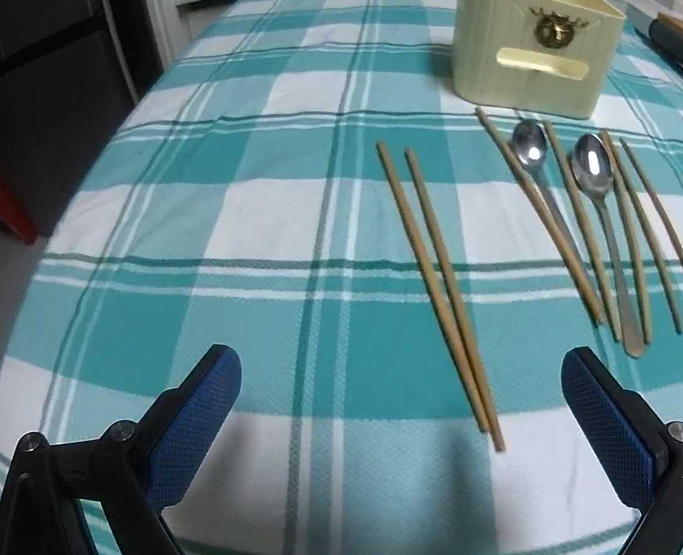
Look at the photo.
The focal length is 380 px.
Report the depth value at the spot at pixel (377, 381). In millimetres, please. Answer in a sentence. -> The estimated depth of the spot at pixel (377, 381) from the camera is 193 mm.
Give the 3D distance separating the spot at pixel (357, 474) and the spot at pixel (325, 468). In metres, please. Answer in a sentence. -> Measured in 3D, the distance from the spot at pixel (357, 474) to the spot at pixel (325, 468) is 0.016 m.
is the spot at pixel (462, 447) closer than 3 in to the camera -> no
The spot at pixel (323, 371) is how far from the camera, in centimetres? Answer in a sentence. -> Measured from the camera, the spot at pixel (323, 371) is 19.9 cm away.
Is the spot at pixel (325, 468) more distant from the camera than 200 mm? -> no
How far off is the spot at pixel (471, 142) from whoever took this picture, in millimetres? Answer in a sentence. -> From where the picture was taken, the spot at pixel (471, 142) is about 296 mm away.
